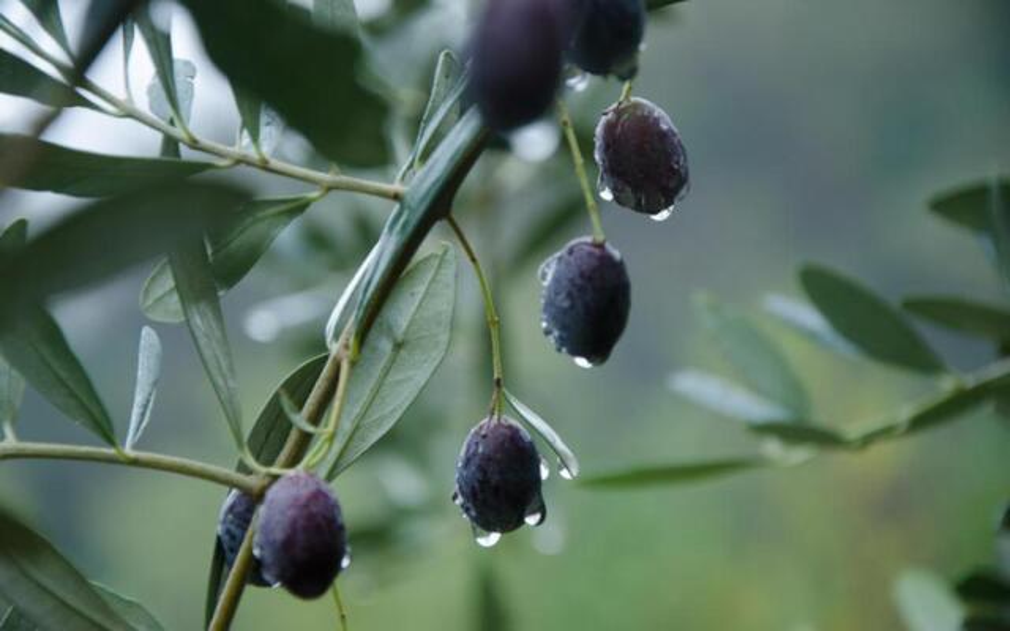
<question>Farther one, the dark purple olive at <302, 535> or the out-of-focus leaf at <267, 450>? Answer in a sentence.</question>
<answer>The out-of-focus leaf is the more distant one.</answer>
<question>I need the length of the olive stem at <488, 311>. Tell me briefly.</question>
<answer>Best guess, 3.3cm.</answer>
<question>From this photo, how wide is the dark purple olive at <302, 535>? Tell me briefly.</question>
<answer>About 1.3cm across.</answer>
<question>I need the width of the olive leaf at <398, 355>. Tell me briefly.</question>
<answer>Something like 1.2cm.</answer>
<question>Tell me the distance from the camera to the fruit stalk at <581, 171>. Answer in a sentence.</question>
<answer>The depth is 32.7cm.</answer>
